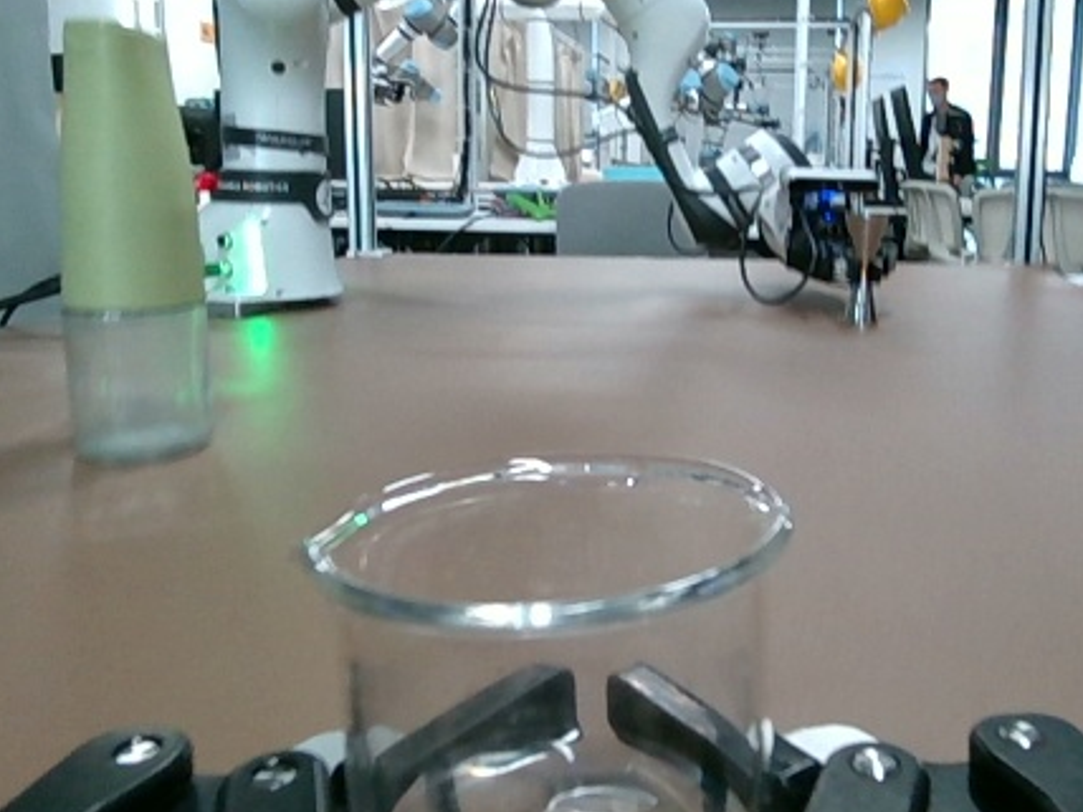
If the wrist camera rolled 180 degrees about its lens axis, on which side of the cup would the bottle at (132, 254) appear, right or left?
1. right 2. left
1
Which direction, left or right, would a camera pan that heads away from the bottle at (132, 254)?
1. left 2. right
2
